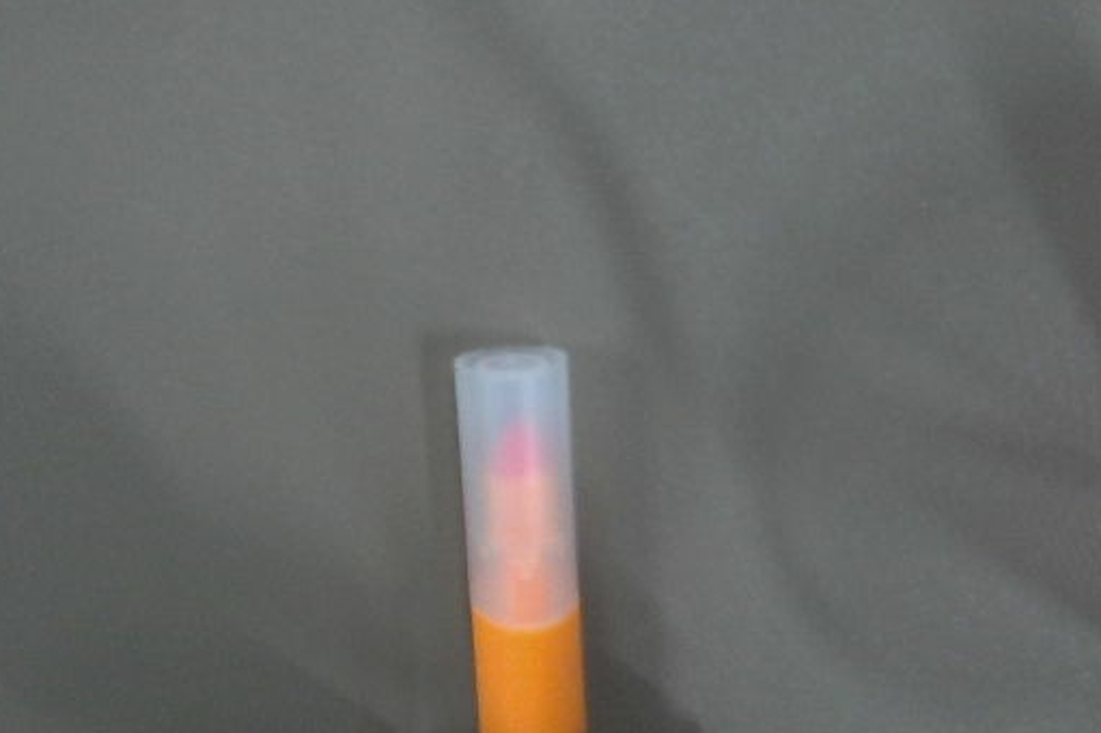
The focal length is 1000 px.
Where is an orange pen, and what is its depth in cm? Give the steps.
Pixel: (511, 389)
Edge pixels: (469, 571), (573, 565)
Size in the image = √((573 - 469)² + (571 - 565)²) = 104 px
Real size ≈ 1.5 cm
Distance from the camera = focal length × real size / size in the image = 1000 × 1.5 / 104 = 14.4 cm
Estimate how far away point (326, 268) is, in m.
0.141
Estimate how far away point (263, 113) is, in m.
0.137
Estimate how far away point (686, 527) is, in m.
0.150
